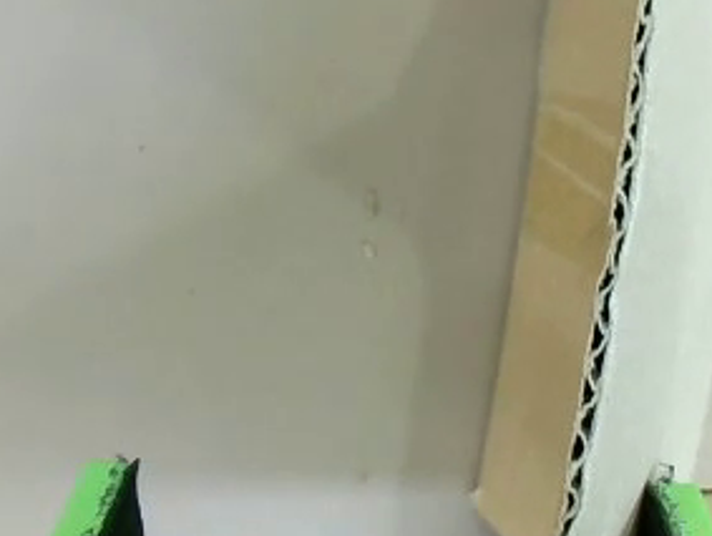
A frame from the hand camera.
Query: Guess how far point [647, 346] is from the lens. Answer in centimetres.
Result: Its depth is about 13.4 centimetres.
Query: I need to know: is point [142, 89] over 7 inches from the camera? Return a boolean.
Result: True
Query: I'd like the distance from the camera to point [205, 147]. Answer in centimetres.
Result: Close to 26.4 centimetres.
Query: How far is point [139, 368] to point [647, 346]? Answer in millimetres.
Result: Just about 177 millimetres.
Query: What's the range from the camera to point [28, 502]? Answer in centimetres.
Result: Around 26.9 centimetres.
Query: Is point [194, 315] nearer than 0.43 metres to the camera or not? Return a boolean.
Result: True
